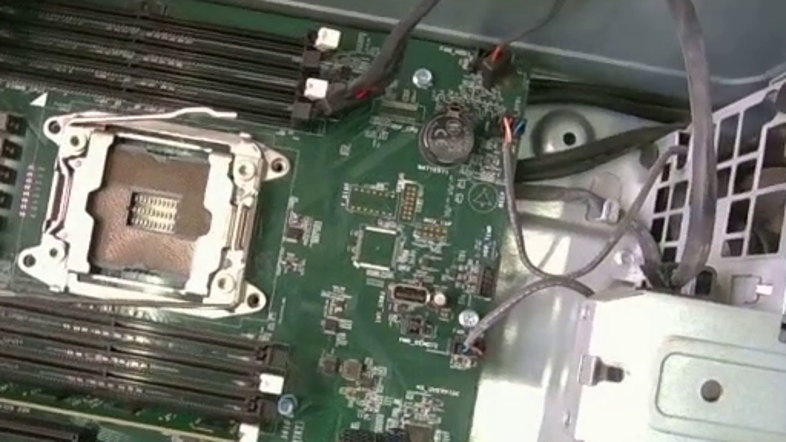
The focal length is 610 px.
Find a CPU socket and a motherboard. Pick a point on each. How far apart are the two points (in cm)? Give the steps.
CPU socket: at (152, 204), depth ≈ 24.7 cm
Motherboard: at (148, 273), depth ≈ 24.6 cm
Offset across the image ≈ 2.8 cm
Depth offset = 24.7 - 24.6 = 0.1 cm
Straight-line distance = sqrt(offset across the image^2 + depth offset^2) = sqrt(2.8^2 + 0.1^2) = 2.8 cm
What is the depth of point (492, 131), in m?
0.251
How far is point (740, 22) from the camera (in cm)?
19.8
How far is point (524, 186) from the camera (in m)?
0.267
